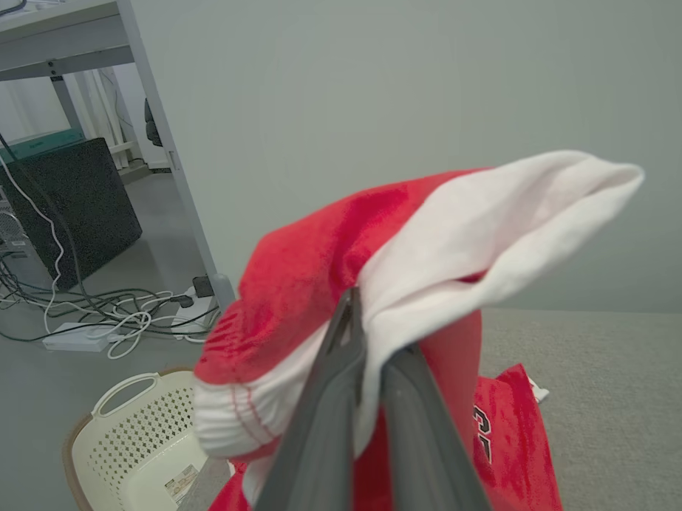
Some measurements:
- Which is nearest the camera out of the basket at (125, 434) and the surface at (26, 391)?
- the basket at (125, 434)
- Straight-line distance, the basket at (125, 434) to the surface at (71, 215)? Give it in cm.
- around 109.8 centimetres
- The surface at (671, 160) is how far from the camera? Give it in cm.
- around 48.7 centimetres
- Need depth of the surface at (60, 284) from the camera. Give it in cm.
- around 140.3 centimetres
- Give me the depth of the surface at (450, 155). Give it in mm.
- around 578 millimetres
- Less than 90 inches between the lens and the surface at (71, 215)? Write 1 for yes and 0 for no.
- 1
